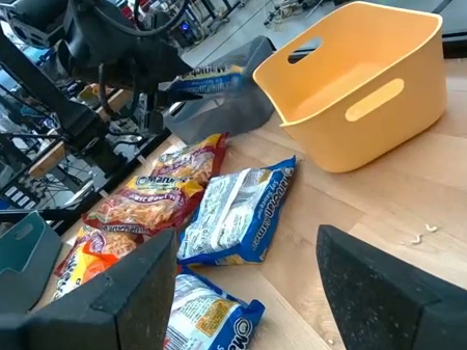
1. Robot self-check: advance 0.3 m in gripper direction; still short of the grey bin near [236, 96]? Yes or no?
yes
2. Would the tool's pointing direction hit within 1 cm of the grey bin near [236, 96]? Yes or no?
no
